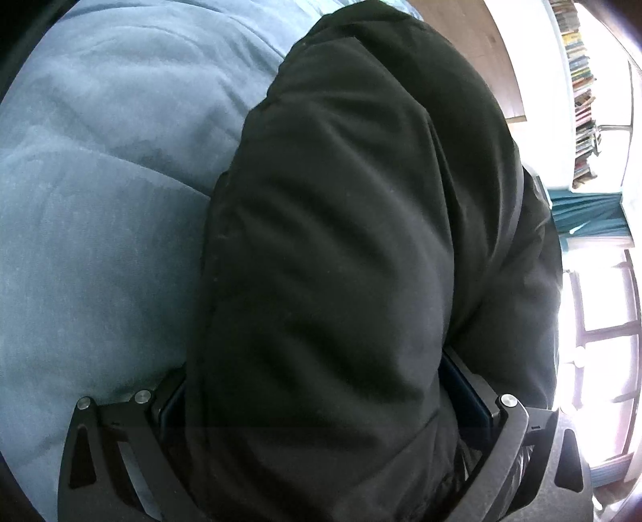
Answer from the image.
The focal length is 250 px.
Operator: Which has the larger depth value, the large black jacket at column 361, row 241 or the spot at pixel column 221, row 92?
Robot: The spot at pixel column 221, row 92
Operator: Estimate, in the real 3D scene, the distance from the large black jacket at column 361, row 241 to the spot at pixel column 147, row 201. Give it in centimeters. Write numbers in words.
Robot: Nine centimetres
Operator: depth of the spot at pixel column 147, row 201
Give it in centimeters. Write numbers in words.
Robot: Eight centimetres
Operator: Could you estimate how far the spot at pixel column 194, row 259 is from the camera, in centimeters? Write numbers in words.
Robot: Ten centimetres
